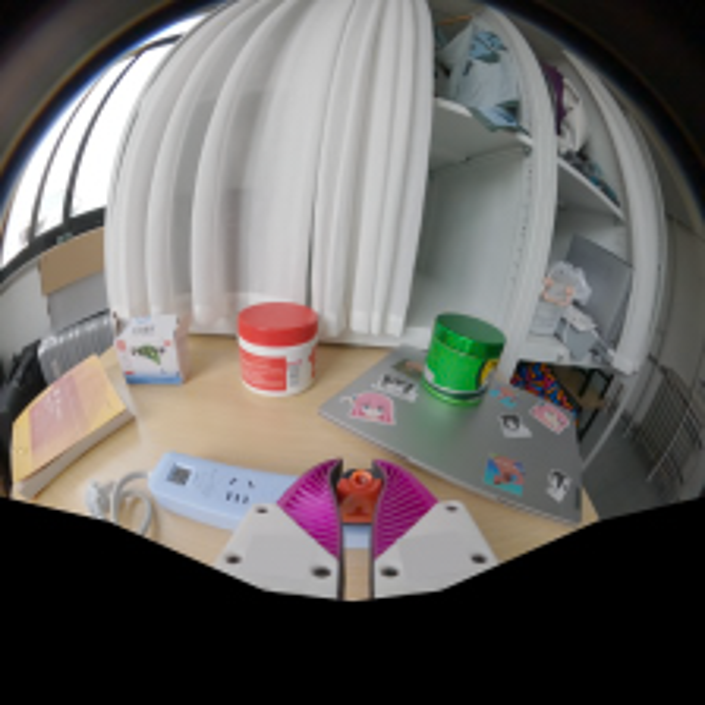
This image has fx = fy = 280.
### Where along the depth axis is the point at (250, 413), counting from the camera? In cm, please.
28.5 centimetres

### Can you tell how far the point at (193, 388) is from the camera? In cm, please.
30.7 centimetres

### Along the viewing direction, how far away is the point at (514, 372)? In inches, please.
31.3 inches

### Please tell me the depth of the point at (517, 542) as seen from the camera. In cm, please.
15.9 centimetres

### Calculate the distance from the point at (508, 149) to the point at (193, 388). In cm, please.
72.0 centimetres

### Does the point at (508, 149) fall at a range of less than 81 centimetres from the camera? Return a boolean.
true

